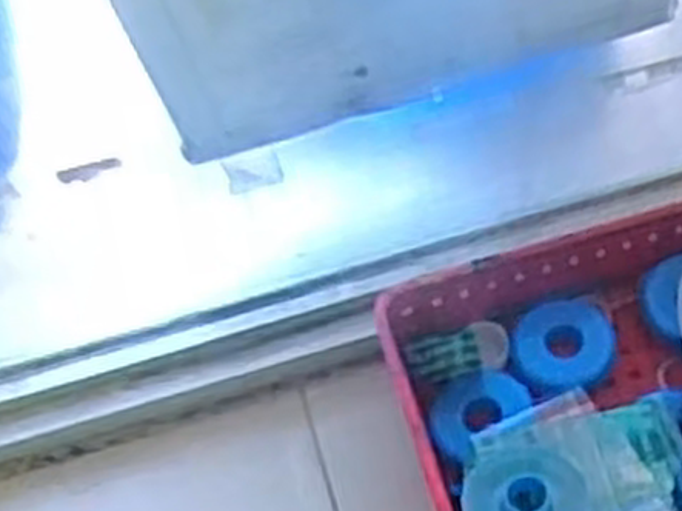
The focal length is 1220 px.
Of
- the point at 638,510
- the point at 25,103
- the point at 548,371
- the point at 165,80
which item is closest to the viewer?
the point at 165,80

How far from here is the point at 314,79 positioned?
490mm

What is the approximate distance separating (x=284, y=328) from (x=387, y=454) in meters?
0.085

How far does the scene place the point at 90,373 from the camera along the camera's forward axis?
2.060ft

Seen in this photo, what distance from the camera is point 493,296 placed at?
62.8cm

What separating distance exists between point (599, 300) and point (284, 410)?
0.178m

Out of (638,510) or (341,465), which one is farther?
(341,465)

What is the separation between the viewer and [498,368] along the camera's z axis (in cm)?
63.4

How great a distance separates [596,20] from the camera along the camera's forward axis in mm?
507

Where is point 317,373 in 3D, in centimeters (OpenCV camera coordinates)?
(-1.2, 6.3, 65.8)

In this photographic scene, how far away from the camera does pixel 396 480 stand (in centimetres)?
63.1

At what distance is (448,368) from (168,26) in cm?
24.0

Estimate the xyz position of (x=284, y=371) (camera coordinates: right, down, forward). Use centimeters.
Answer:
(-3.0, 6.2, 66.0)

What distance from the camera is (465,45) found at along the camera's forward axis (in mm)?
495

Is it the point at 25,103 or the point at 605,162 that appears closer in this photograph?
the point at 605,162

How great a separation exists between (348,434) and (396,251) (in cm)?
9.9

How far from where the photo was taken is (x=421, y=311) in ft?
2.032

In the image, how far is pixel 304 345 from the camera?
65.3cm

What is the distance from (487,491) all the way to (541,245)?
137 millimetres

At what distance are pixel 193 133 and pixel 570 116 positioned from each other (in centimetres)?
23.2

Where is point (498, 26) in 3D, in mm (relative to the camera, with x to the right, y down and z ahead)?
(63, -92, 490)

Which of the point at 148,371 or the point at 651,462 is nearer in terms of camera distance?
the point at 651,462

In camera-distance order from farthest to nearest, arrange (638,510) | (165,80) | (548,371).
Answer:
(548,371) > (638,510) > (165,80)
